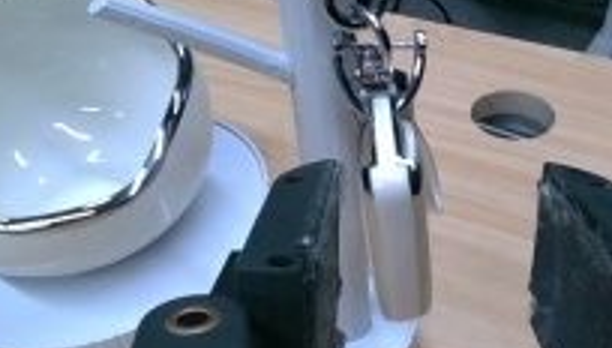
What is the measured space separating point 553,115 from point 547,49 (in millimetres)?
74

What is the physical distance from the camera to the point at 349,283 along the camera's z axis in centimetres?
23.5

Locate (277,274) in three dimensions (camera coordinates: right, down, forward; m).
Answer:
(-0.003, 0.012, 0.076)

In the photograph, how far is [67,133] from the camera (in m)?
0.34

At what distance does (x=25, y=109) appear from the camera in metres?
0.33

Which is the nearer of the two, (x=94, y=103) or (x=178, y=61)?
(x=178, y=61)

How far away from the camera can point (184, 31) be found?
16.8cm

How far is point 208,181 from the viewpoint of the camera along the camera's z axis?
345mm

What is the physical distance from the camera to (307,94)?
0.18 m

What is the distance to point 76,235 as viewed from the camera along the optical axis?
25.7cm

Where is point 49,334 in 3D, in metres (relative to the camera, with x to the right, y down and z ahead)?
(-0.105, 0.067, 0.282)

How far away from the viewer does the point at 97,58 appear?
322 mm

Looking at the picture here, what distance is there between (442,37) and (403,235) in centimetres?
33.7

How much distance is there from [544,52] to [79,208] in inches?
12.37

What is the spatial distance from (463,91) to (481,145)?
0.05 meters

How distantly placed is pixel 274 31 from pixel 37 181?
21.7 cm

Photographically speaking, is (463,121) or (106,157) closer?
(106,157)

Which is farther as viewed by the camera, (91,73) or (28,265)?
(91,73)

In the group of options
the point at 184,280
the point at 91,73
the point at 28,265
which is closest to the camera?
the point at 28,265

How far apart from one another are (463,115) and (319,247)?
315mm

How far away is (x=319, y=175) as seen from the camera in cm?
10.4

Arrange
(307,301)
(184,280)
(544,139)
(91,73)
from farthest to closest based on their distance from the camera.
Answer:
(544,139)
(91,73)
(184,280)
(307,301)

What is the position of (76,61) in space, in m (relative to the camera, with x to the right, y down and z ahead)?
(-0.106, -0.052, 0.322)
